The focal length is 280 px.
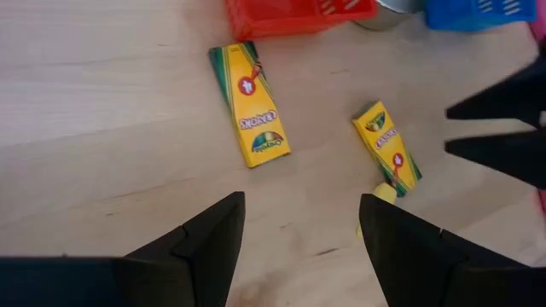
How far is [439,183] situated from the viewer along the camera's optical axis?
32.5cm

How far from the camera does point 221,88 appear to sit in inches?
8.54

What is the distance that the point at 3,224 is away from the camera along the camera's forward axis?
0.17 metres

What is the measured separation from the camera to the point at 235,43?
0.22 m

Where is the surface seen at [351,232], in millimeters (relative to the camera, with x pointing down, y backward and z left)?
(75, -272, -75)

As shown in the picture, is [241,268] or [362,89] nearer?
[241,268]

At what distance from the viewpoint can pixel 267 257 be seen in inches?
9.31

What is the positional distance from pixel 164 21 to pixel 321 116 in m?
0.15

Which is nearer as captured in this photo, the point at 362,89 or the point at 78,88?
the point at 78,88

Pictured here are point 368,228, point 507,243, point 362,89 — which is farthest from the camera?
point 507,243

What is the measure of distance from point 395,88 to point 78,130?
0.29m

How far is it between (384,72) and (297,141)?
13.2 centimetres

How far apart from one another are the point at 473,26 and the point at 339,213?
0.28 m

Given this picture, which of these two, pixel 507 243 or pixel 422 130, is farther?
pixel 507 243

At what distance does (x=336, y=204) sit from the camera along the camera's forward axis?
0.27 m

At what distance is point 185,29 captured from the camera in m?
0.21

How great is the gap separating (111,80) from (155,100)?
0.03m

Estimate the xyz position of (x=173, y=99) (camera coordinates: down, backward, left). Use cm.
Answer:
(-4.3, -20.9, 7.7)

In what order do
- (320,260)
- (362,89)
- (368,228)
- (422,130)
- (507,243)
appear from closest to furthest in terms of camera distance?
(368,228)
(320,260)
(362,89)
(422,130)
(507,243)

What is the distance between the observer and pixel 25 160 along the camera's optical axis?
0.17 metres

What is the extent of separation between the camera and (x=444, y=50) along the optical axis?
33.5 cm

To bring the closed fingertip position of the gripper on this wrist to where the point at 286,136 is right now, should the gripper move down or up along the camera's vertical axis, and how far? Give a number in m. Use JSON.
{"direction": "up", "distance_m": 0.036}

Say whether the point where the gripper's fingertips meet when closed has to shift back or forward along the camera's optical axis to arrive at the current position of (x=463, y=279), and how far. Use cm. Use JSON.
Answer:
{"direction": "back", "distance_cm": 5.5}

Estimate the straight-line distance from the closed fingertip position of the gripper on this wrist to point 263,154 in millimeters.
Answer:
120

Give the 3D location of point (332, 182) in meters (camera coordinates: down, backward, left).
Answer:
(0.025, -0.265, -0.054)

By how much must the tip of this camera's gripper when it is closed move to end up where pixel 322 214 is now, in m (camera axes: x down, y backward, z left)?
(0.036, -0.150, -0.034)
